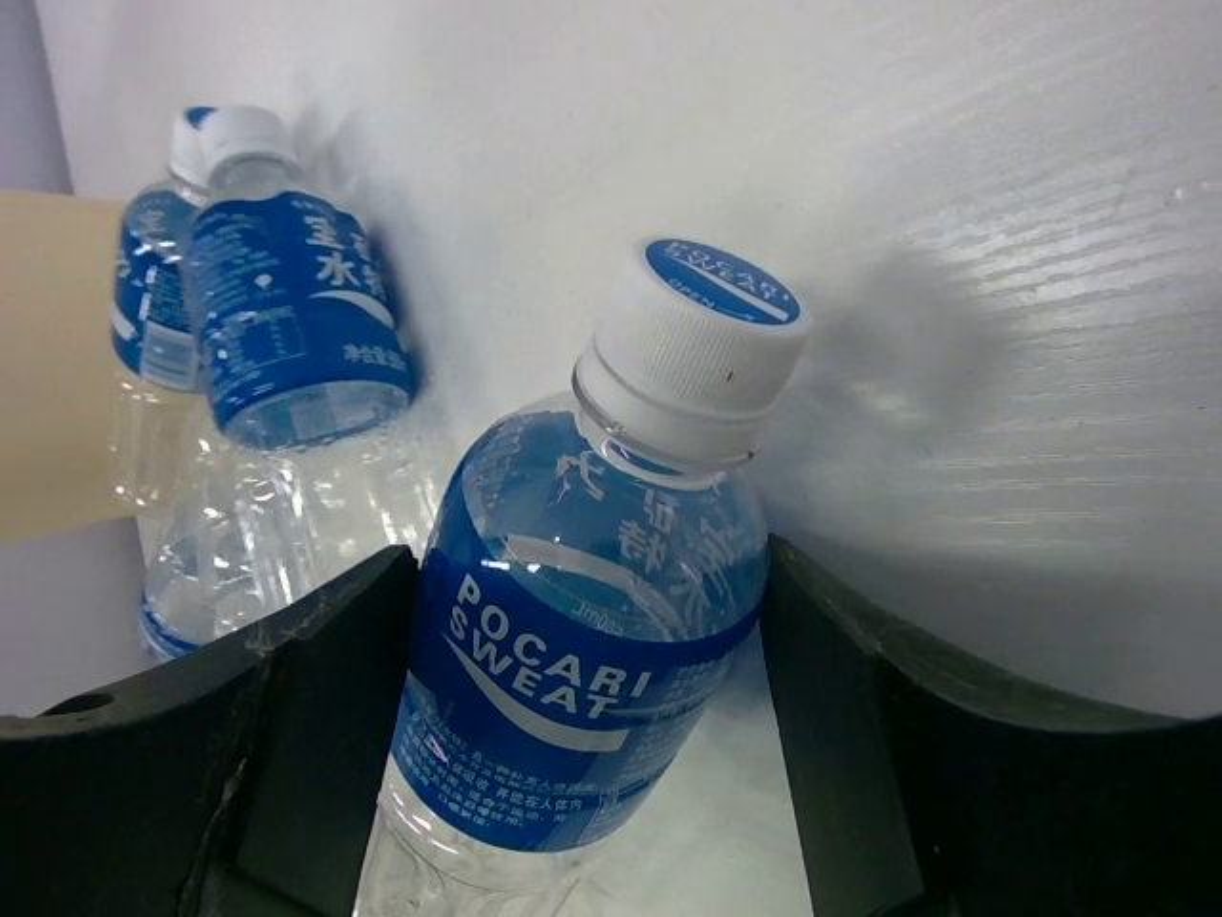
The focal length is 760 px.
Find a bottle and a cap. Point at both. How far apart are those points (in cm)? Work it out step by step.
Bottle: pixel (596, 568), depth: about 11.4 cm
Cap: pixel (694, 352), depth: about 10.6 cm
Gap in the image plane: about 3.4 cm
Depth gap = 11.4 - 10.6 = 0.8 cm
Total distance = sqrt(gap in the image plane^2 + depth gap^2) = sqrt(3.4^2 + 0.8^2) = 3.5 cm
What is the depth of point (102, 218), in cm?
45.7
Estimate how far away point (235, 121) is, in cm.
26.2
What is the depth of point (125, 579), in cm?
72.2
